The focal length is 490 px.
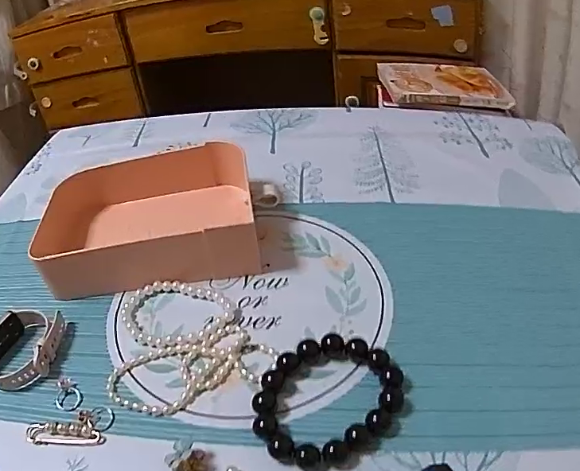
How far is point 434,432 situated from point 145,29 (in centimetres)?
111.5

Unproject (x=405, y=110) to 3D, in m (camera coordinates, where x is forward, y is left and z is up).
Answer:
(0.545, -0.136, 0.147)

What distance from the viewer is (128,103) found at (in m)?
1.21

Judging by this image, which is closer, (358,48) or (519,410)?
(519,410)

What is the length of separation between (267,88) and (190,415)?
47.87 inches

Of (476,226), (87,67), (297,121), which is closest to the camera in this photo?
(476,226)

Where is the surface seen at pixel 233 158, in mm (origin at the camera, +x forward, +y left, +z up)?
(416, 47, 67)

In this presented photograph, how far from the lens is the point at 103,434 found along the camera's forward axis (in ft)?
0.81

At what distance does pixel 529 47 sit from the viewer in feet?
2.74

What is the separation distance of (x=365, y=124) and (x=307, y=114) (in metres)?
0.07

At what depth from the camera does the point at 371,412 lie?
0.782 feet

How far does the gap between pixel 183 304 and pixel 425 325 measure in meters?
0.16

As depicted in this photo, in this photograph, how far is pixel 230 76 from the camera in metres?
1.34

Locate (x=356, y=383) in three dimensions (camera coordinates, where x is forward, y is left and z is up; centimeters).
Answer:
(26.8, -3.9, -8.3)

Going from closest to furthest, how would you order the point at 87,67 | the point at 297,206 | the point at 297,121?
the point at 297,206 → the point at 297,121 → the point at 87,67

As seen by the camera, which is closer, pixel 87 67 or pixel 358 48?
pixel 358 48

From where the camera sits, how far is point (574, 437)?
0.745 ft

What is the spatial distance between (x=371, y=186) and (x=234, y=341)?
0.20 m

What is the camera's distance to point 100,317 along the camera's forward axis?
1.056 feet

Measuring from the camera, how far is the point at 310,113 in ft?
1.80

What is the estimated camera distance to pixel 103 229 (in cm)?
40.1

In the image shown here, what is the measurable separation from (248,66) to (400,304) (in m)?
1.12
